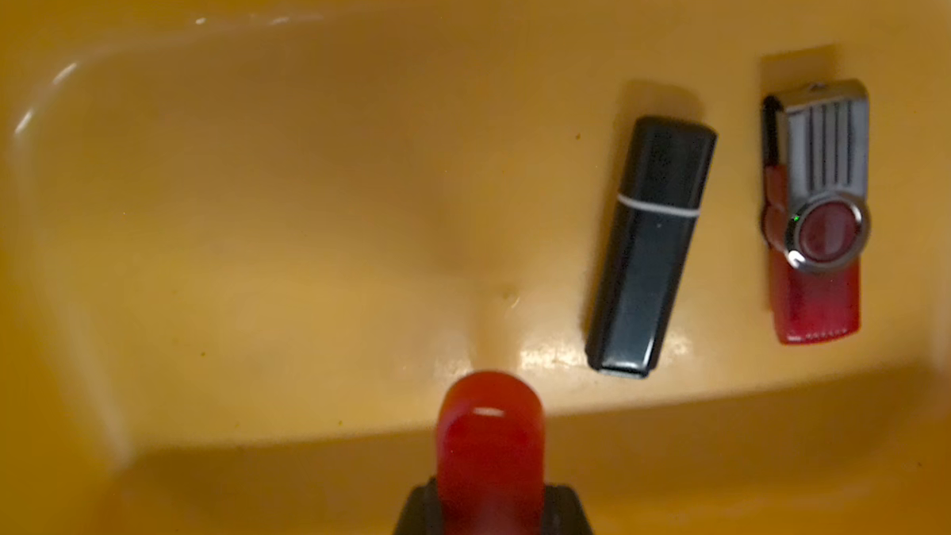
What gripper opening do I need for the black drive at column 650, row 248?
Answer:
roughly 1.7 cm
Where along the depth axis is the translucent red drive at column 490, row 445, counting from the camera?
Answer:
It's about 7.9 cm away.
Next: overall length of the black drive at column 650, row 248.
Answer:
I'd say 5.7 cm.
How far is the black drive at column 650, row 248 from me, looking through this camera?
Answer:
Somewhere near 11.5 cm.
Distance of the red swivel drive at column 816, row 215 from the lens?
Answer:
It's 11.2 cm away.
